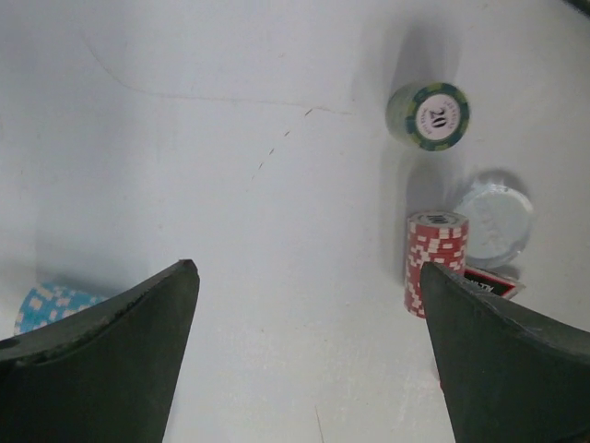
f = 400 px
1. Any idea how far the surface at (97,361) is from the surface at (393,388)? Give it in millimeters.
302 mm
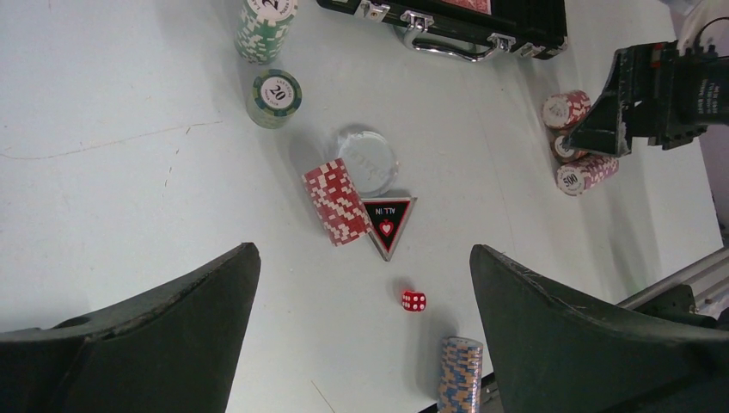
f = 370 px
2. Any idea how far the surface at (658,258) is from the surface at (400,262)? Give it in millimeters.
423 mm
